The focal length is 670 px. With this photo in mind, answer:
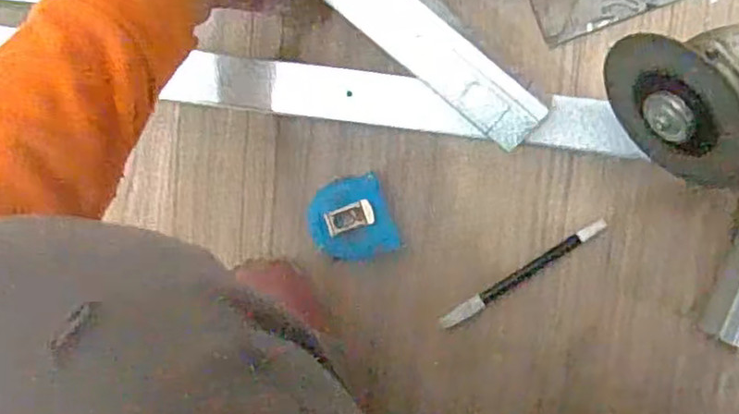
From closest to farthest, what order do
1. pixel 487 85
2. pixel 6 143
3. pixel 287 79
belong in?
1. pixel 6 143
2. pixel 487 85
3. pixel 287 79

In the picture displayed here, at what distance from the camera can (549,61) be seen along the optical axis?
1.596 ft

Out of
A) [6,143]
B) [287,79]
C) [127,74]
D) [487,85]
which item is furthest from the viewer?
[287,79]

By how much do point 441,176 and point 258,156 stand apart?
0.457ft

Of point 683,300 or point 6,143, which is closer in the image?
point 6,143

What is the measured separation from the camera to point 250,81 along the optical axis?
468 mm

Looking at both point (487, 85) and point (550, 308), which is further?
point (550, 308)

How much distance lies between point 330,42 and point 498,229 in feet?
0.616

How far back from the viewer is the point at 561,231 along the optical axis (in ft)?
1.640

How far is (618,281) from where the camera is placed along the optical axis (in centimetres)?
50.2

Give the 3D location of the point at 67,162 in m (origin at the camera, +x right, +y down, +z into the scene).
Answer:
(-0.132, -0.020, 0.293)

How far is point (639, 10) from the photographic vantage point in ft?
1.569

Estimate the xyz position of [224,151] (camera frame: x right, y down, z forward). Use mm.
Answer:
(-110, -42, 505)

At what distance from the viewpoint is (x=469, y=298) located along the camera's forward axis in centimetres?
50.3

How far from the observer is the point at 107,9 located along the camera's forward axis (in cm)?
30.9

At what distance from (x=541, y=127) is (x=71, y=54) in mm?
301

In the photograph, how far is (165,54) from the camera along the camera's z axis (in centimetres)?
34.3

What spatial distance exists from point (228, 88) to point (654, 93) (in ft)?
0.913

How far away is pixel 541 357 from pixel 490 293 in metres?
0.065

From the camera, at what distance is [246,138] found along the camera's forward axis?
50.3 centimetres

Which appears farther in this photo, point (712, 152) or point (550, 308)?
point (550, 308)

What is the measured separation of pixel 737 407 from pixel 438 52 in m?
0.351

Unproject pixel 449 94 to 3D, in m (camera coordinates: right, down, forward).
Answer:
(0.052, -0.072, 0.424)
